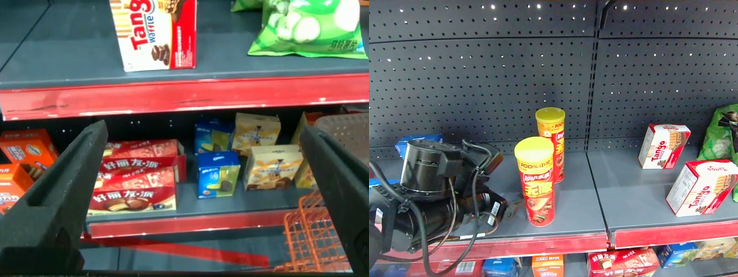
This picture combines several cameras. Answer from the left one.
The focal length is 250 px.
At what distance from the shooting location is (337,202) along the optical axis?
0.093 m

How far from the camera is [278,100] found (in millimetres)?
321

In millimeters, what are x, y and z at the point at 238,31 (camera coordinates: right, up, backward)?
(83, 165, -390)

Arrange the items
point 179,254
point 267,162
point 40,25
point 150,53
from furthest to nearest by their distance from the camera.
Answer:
point 179,254 → point 267,162 → point 40,25 → point 150,53

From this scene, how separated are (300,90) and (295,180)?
40.5 centimetres

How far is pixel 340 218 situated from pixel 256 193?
1.903 feet

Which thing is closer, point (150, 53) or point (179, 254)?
point (150, 53)

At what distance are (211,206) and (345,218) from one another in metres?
0.550

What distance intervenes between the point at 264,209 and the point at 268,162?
13.6 centimetres

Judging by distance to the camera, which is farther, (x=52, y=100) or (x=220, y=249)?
(x=220, y=249)

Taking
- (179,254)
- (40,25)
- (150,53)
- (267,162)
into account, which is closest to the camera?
(150,53)

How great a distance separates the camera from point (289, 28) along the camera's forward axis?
0.316 m

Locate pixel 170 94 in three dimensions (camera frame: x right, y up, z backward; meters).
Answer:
(-0.017, 0.053, -0.309)

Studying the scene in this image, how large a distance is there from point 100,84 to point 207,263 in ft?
2.375

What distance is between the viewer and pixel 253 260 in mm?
834

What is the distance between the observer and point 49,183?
0.271ft

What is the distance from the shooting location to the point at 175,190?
0.548 metres

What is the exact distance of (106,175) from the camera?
55.0 centimetres

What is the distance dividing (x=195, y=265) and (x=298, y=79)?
712 mm

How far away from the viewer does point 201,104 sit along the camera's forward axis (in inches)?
12.36

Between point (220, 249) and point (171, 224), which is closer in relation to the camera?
point (171, 224)

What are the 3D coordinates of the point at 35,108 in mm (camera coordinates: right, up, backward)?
(-181, 37, -309)

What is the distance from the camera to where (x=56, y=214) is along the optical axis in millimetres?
73
